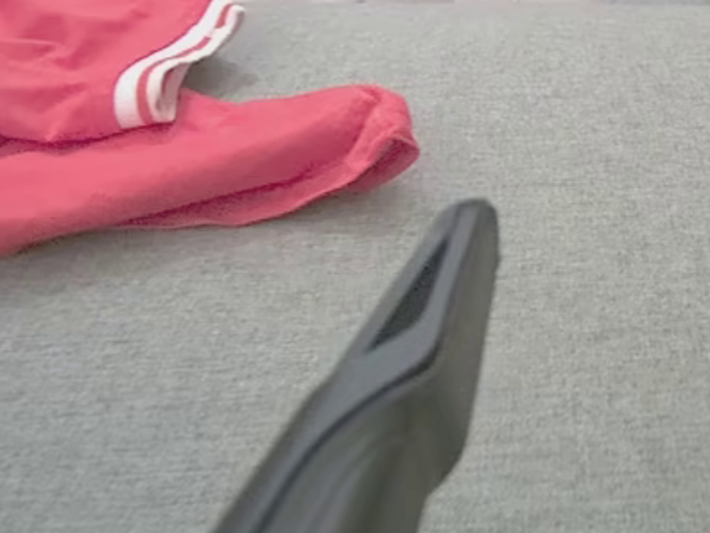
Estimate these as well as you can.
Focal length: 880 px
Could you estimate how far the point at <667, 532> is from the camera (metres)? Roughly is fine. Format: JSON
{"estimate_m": 0.18}
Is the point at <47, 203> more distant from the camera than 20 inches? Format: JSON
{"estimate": false}
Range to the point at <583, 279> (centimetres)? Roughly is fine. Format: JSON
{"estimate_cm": 24}
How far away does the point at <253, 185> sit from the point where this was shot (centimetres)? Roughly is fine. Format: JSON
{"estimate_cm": 28}
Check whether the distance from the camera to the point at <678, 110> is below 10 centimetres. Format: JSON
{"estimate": false}
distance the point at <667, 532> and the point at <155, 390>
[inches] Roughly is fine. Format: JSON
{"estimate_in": 5}
